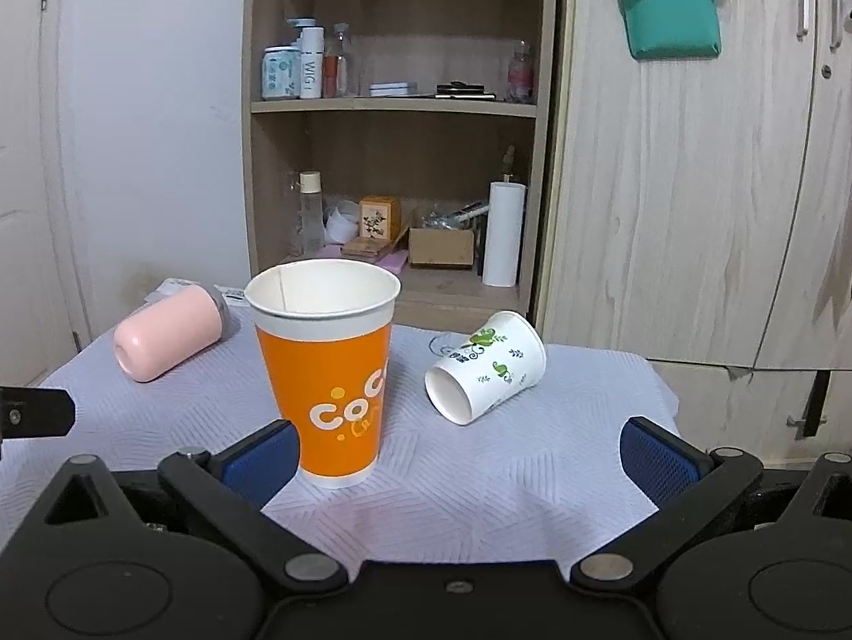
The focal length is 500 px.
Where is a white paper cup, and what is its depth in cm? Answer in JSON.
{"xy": [487, 368], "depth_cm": 37.1}
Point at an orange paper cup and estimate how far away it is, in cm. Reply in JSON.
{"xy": [330, 375], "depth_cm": 26.7}
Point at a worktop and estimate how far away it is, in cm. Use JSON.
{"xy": [531, 489], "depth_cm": 32.3}
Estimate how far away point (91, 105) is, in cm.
106.5
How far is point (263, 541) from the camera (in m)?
0.060
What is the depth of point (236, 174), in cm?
113.2
